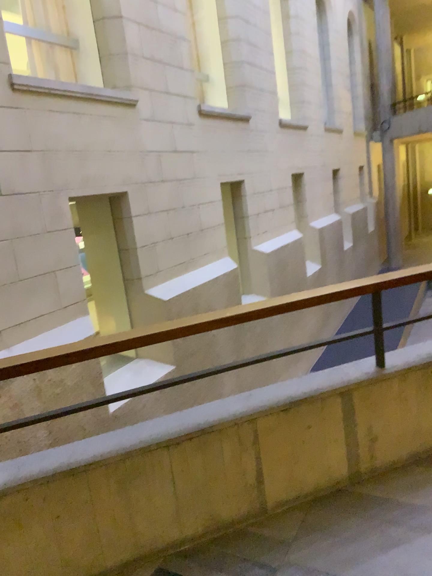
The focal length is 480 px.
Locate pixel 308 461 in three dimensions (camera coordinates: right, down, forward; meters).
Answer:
(0.42, 0.82, 2.17)

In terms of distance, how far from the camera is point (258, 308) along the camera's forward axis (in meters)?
2.03

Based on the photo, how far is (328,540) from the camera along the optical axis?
191 cm

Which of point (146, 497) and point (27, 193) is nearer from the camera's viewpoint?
point (146, 497)

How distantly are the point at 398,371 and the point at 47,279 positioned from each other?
3615 mm

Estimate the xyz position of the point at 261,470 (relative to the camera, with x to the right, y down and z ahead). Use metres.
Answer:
(0.20, 0.82, 2.08)

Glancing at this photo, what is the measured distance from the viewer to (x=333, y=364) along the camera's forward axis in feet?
7.72

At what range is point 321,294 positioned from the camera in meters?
2.15

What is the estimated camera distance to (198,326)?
1.96m

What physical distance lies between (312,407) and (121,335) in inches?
36.0

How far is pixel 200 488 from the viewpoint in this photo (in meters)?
2.00

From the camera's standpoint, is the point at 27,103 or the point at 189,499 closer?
the point at 189,499

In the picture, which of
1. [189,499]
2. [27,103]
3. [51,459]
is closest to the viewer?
[51,459]

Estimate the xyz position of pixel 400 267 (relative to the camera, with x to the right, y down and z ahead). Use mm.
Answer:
(911, -68, 2348)

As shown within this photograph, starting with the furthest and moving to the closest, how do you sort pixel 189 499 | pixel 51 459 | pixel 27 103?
pixel 27 103
pixel 189 499
pixel 51 459

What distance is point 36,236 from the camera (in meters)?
4.72

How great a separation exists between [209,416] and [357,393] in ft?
2.31

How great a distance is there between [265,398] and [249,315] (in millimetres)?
432

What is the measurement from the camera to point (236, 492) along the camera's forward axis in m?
2.06

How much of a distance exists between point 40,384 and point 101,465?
2731 millimetres

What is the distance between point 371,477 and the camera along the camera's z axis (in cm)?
229

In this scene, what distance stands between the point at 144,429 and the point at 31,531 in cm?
54

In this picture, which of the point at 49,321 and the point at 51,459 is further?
the point at 49,321
